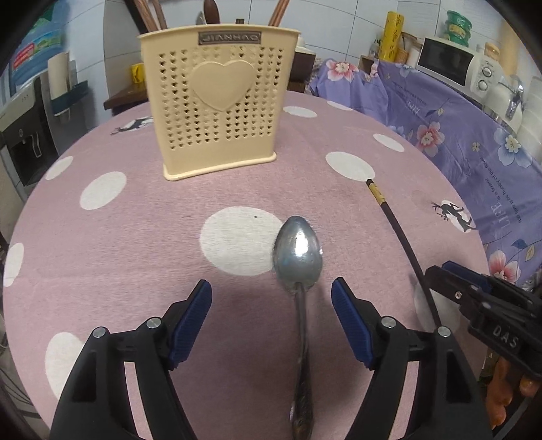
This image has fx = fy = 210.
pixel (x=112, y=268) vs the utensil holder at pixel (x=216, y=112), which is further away The utensil holder at pixel (x=216, y=112) sits farther back.
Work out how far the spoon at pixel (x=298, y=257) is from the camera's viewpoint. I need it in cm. Somewhere near 13.8 centimetres.
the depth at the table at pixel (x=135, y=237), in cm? 15.2 centimetres or so.
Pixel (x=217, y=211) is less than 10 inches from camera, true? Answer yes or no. Yes
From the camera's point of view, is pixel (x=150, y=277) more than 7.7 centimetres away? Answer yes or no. Yes
